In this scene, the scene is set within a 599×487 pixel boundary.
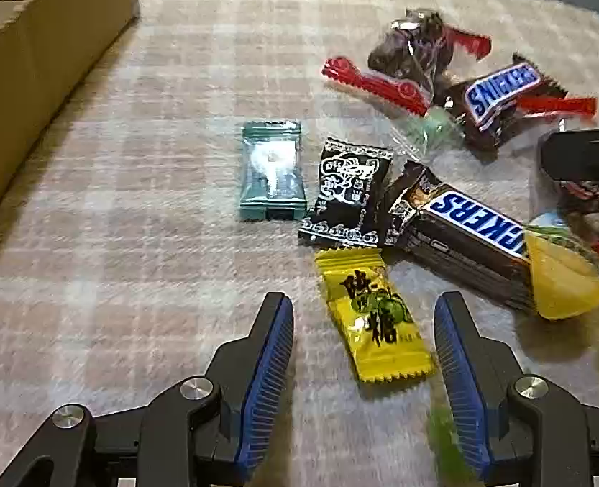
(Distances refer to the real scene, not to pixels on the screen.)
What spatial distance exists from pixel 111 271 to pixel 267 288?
5.6 centimetres

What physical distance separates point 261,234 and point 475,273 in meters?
0.078

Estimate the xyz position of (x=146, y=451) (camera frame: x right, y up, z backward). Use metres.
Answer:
(-0.027, -0.036, -0.068)

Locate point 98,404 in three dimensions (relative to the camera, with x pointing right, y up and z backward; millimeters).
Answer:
(-63, -51, -121)

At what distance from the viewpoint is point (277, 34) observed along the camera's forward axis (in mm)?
225

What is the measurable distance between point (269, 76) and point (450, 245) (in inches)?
4.78

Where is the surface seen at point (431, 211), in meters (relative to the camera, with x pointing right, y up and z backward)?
(0.047, 0.011, -0.151)

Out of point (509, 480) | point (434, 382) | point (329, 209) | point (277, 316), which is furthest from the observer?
point (329, 209)

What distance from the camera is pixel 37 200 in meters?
0.158

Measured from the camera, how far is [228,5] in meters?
0.237

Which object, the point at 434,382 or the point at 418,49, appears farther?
the point at 418,49

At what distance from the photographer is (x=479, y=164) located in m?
0.189

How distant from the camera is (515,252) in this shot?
14.0 cm

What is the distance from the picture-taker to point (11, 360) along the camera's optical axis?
12.3cm

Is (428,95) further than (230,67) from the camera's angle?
No

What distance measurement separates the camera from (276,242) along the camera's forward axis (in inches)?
6.27

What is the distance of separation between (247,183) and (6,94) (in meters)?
0.104

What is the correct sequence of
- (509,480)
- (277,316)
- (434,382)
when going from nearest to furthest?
(509,480) → (277,316) → (434,382)

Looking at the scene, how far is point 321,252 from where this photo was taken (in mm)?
146

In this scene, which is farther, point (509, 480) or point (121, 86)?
point (121, 86)

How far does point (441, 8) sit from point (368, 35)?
76mm

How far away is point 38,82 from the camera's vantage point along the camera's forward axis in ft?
0.504

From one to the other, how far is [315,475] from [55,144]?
166mm
